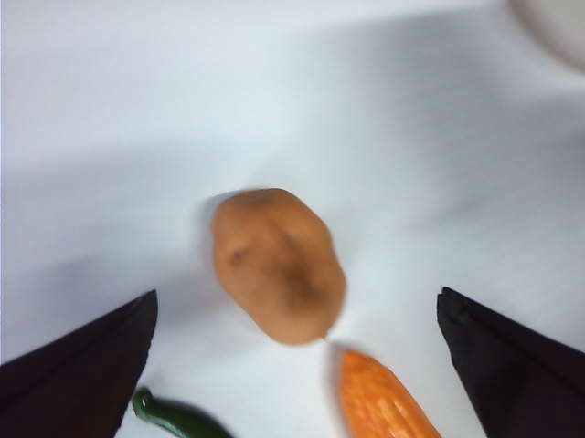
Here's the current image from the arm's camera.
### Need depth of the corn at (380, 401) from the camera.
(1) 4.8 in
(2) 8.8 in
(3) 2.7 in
2

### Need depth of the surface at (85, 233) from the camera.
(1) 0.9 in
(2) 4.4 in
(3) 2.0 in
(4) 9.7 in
4

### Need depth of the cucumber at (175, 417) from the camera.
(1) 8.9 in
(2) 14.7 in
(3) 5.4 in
1

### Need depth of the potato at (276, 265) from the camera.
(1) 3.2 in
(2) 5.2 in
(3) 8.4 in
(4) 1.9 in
3

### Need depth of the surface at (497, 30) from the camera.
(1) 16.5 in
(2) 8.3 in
1

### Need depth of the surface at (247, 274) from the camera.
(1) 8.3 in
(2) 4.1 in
1

